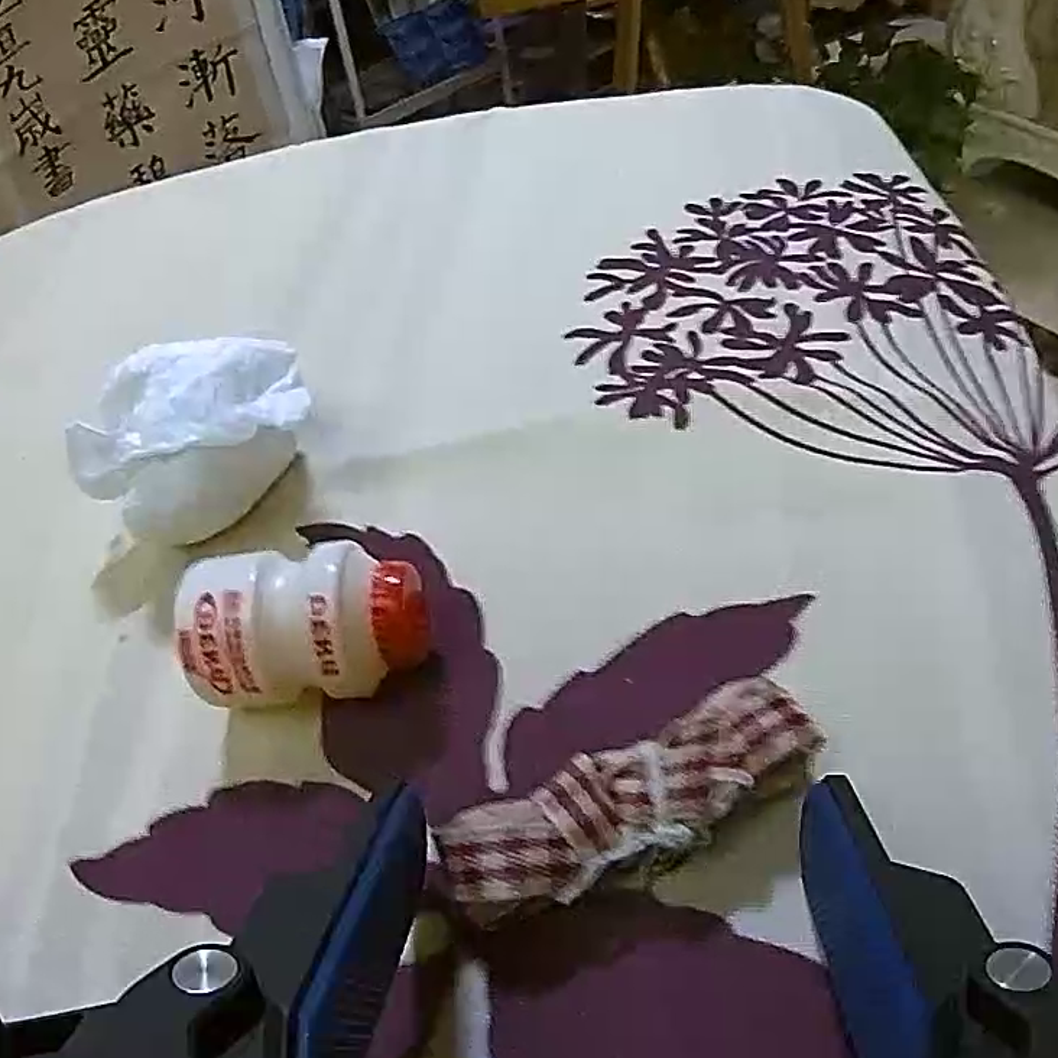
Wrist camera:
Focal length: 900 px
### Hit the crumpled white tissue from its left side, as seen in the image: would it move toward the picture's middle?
yes

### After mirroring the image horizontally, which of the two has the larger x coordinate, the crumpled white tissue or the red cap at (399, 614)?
the crumpled white tissue

